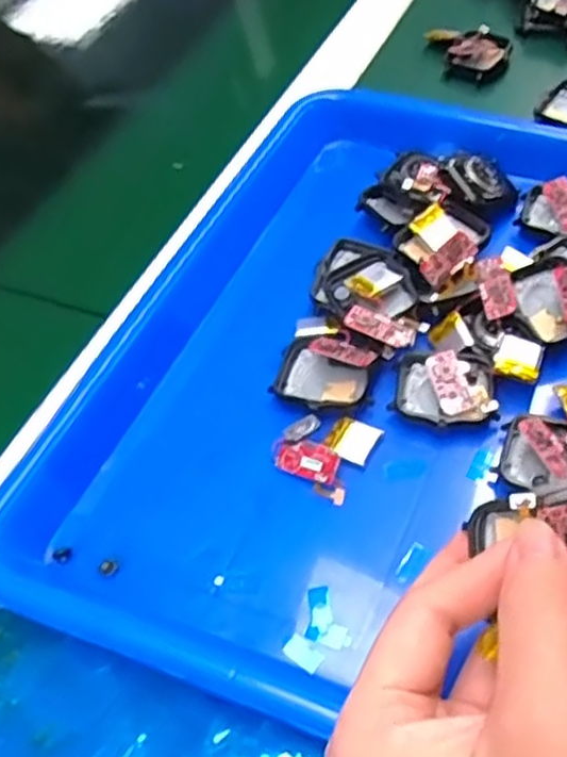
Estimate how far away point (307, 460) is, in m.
0.319
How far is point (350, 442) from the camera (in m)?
0.329
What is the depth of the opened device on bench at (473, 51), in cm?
52.4
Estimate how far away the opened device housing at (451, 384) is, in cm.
33.9
